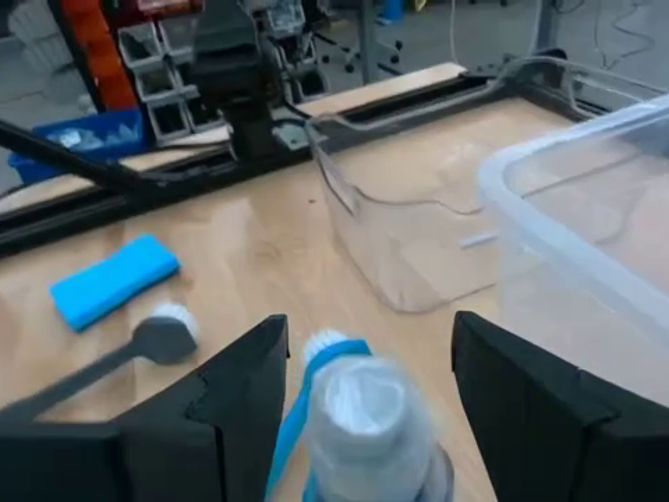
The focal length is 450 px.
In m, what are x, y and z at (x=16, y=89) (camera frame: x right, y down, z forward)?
(-2.766, -1.397, 3.817)

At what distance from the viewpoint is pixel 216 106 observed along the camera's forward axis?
504 millimetres

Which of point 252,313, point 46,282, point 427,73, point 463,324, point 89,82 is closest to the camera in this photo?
point 463,324

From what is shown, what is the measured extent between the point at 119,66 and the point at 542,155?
240.6cm

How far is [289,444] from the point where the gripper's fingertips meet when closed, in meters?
0.18

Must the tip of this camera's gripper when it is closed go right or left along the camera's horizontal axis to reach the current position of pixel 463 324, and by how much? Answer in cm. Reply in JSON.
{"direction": "right", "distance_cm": 2.1}

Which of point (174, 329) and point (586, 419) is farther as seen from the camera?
point (174, 329)

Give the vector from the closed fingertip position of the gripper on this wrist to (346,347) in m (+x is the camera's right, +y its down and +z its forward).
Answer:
(-0.001, 0.040, 0.170)

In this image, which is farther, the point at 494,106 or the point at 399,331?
the point at 494,106

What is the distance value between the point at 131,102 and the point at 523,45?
267.1cm

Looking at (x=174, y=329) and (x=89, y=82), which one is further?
(x=89, y=82)

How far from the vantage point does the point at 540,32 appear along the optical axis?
9.047ft

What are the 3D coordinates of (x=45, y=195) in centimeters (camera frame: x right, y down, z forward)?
(-35.9, -6.8, 54.8)

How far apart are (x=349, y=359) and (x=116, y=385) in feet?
0.90

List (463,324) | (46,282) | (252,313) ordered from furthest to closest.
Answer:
(46,282), (252,313), (463,324)

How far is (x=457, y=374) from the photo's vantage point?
10.2 cm

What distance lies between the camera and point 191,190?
1.704ft

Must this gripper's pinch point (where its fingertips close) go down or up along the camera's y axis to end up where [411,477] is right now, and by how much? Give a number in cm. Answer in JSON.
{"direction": "down", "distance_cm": 3.4}

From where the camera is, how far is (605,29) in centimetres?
325.0

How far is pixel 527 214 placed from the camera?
7.05 inches

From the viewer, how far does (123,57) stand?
1886 millimetres

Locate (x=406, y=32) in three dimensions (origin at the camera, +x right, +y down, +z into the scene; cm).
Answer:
(61.2, -186.8, 388.5)

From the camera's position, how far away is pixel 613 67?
271.2 centimetres

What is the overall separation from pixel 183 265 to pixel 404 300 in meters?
0.21

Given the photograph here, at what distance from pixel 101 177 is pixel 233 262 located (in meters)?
0.19

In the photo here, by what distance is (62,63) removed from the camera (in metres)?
2.16

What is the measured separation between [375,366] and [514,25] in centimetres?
421.9
